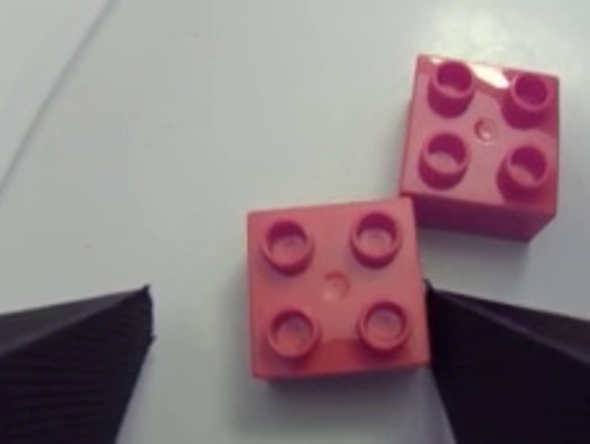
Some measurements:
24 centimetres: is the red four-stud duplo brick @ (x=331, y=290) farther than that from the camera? Nope
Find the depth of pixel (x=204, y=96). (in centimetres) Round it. Approx. 14 centimetres
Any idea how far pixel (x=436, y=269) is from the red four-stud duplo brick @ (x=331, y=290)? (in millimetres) Approx. 30 millimetres
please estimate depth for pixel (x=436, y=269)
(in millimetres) Approx. 122 millimetres
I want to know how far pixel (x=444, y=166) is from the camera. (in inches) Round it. Approx. 4 inches
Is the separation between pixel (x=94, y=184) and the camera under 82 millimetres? Nope
